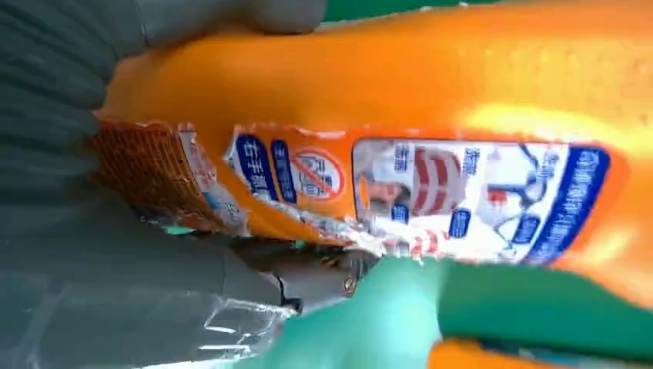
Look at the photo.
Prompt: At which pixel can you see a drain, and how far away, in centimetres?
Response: not found

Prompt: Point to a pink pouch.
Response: not in this picture

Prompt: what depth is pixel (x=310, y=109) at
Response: around 8.7 cm

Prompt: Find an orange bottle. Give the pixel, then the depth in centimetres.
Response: (x=432, y=114), 7.9 cm

